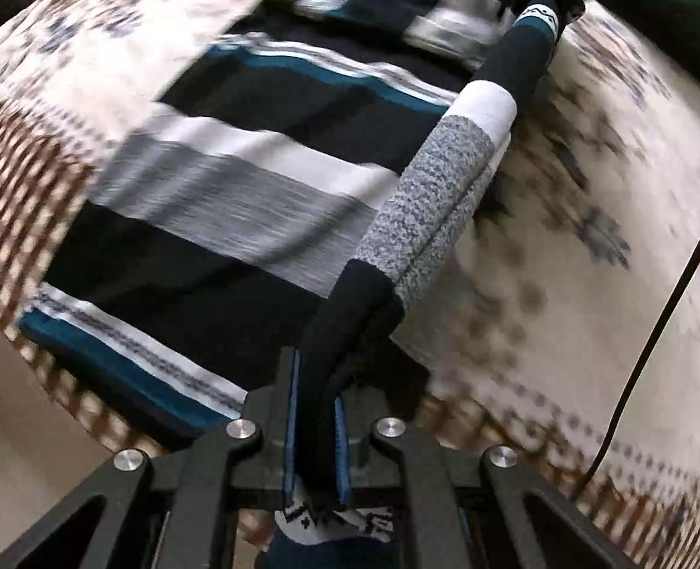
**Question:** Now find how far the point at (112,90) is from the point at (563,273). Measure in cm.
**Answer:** Approx. 42.4 centimeters.

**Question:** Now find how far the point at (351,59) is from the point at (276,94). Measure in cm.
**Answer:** Approx. 7.5 centimeters.

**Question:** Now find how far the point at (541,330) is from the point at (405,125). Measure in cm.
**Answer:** Approx. 17.8 centimeters.

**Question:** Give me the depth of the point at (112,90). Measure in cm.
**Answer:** Approx. 25.7 centimeters.

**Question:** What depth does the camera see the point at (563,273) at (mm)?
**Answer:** Approx. 245 millimeters.

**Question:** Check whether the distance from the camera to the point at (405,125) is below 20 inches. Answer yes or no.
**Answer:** Yes.

